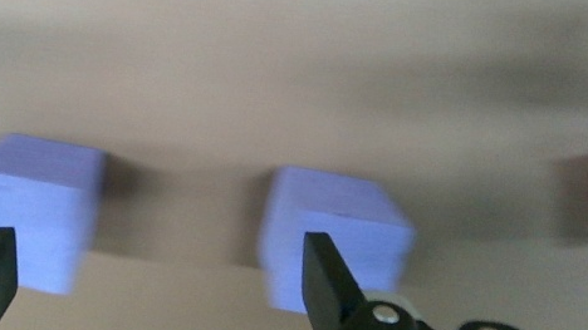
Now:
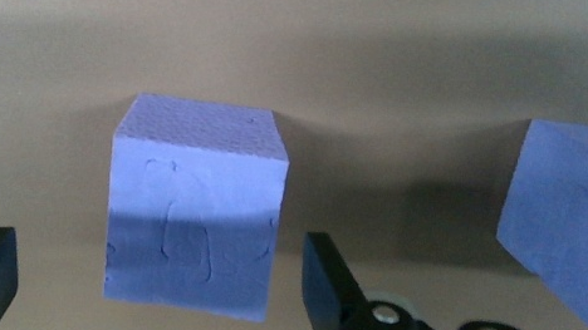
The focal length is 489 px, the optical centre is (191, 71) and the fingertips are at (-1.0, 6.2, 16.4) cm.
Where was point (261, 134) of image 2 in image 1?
[73, 169]
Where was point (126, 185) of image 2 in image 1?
out of view
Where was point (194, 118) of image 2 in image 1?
[33, 154]
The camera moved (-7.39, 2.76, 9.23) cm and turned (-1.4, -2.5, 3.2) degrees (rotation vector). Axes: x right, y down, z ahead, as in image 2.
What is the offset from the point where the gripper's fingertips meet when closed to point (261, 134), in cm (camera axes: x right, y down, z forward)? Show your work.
In image 1: (73, 169)
Lens distortion: small
Corrected for the turn = (73, 169) rotated by (1.4, 2.5, -3.2) degrees = (101, 162)
Parallax in x = 101 - 261 = -160 px
Pixels from centre = 101 - 191 = -90 px
Depth = (focal length * move right - pixels from centre * move ahead) / parallax = (489 * (-7.39) - (-90) * 9.23) / (-160) = (-3613.71 - (-830.7)) / (-160) = -2783.01 / (-160) = 17.4 cm
Right of the camera = (x - centre x) * depth / focal length = (261 - 191) * 17.4 / 489 = 2.5 cm
Down from the camera = (y - centre y) * depth / focal length = (134 - 71) * 17.4 / 489 = 2.2 cm
From the fingertips = (right, down, depth) - fingertips = (2.5, 2.2, 17.4) - (-1.0, 6.2, 16.4) = (3.5, -4.0, 1.0) cm
If I closed now, would that point be between the fingertips? no
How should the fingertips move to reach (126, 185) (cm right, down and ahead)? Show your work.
In image 1: out of view, so can't triangulate
Estimated depth: about 16.2 cm
Right of the camera = (x - centre x) * depth / focal length = (126 - 191) * 16.2 / 489 = -2.2 cm
Down from the camera = (y - centre y) * depth / focal length = (185 - 71) * 16.2 / 489 = 3.8 cm
From the fingertips = (right, down, depth) - fingertips = (-2.2, 3.8, 16.2) - (-1.0, 6.2, 16.4) = (-1.2, -2.4, -0.2) cm
If I closed now, would that point be between the fingertips? no
